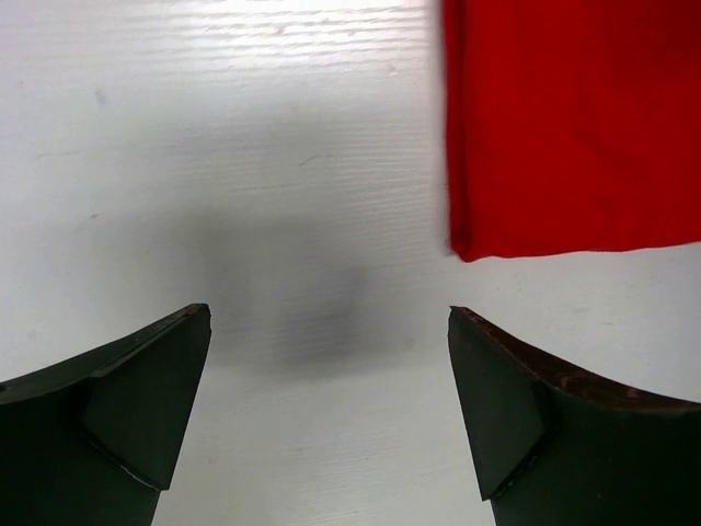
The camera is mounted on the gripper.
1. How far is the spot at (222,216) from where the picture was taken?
20.2 cm
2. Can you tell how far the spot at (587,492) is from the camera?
6.7 cm
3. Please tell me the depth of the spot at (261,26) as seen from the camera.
17.2 cm
